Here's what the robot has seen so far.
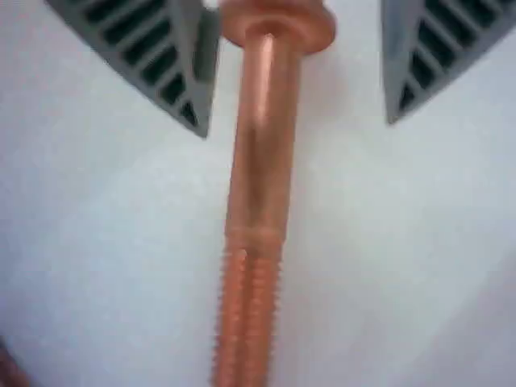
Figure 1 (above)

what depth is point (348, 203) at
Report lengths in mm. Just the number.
143
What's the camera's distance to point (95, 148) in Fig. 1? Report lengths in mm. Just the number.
133
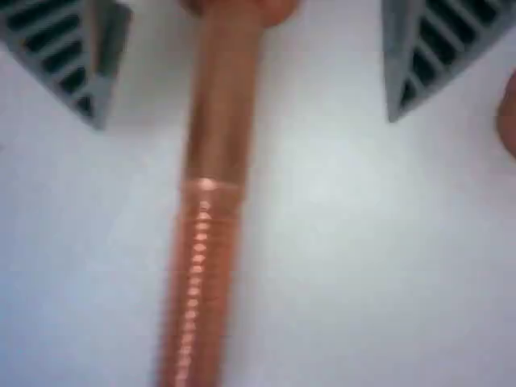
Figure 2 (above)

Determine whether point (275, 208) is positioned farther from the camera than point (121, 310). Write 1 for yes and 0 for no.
0
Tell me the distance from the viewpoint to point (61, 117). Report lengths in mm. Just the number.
143
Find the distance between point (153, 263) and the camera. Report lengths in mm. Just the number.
158
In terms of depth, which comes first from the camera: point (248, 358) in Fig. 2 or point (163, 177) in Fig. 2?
point (163, 177) in Fig. 2
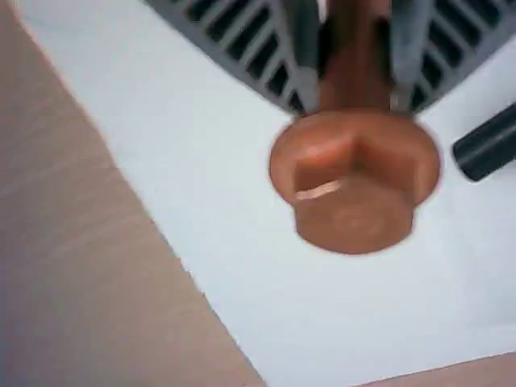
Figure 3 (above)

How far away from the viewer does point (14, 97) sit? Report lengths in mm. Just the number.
260
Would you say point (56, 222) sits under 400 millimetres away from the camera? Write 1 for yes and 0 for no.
1
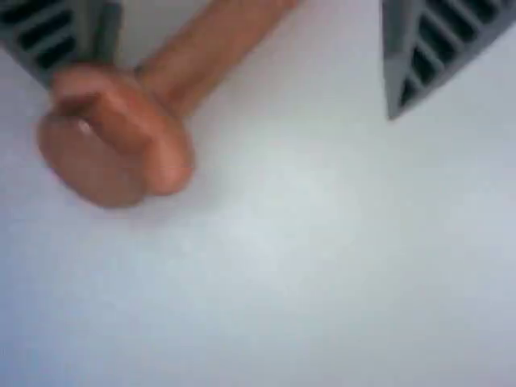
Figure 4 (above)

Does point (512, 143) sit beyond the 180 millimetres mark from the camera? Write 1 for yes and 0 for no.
0
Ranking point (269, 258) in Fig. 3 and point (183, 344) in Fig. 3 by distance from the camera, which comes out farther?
point (269, 258) in Fig. 3
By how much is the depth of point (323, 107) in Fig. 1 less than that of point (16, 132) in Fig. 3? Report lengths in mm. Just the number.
128
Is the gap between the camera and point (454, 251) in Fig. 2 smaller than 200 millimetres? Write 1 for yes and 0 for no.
1
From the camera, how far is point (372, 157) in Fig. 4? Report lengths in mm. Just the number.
94
